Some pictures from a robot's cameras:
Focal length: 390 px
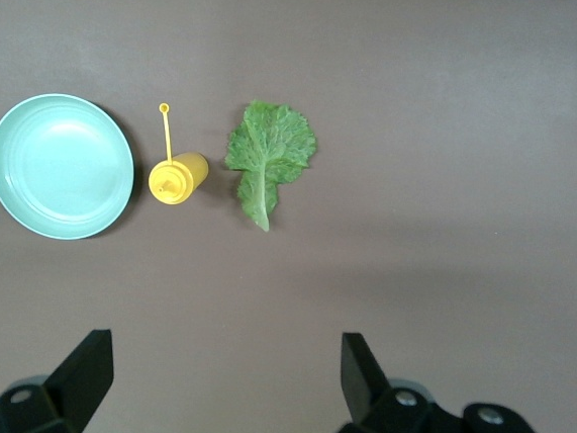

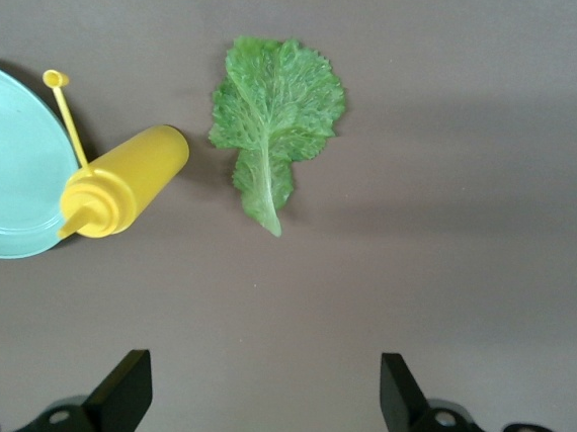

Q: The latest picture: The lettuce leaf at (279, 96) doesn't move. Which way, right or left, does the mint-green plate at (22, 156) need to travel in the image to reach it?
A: Right.
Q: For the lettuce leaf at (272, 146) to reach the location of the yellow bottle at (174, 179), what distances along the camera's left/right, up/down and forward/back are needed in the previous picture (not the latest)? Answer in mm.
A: Left 106mm / down 51mm / back 127mm.
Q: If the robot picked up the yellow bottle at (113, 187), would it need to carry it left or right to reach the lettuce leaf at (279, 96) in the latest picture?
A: Right.
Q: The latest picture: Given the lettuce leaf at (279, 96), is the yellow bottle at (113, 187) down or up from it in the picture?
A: Down.
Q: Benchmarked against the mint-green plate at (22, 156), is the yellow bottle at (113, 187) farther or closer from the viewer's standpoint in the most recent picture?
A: Closer.
